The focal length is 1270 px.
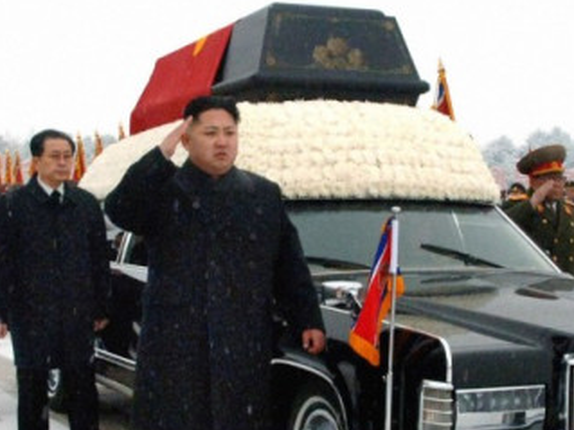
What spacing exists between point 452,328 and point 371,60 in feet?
16.6

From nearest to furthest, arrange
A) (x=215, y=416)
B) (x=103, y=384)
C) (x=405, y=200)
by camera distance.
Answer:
(x=215, y=416) < (x=405, y=200) < (x=103, y=384)

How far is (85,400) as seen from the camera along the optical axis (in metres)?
6.78

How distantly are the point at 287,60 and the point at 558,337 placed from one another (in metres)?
5.00

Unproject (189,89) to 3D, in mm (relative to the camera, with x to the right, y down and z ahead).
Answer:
(-800, -1037, 10576)

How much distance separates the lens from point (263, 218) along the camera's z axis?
189 inches

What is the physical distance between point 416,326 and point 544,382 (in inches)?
21.3

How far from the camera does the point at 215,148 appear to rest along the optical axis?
4726mm

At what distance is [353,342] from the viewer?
478 centimetres

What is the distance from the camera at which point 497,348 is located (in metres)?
4.61

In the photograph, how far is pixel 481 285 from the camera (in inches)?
231

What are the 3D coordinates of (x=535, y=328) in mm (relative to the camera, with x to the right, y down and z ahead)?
(936, 427, 4763)

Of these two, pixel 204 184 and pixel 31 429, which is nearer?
pixel 204 184

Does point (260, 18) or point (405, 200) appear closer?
point (405, 200)

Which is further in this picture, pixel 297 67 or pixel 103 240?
pixel 297 67

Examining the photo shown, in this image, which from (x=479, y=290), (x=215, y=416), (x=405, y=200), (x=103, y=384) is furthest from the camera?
(x=103, y=384)

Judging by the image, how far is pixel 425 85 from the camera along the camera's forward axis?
32.3 ft

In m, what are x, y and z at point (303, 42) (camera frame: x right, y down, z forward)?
(0.12, -1.27, 9.42)

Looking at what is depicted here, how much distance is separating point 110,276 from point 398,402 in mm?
3214

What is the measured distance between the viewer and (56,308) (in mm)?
6807

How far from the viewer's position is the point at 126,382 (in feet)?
25.2

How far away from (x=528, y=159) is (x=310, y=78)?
1.73 m

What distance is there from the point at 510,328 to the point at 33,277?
9.82 ft
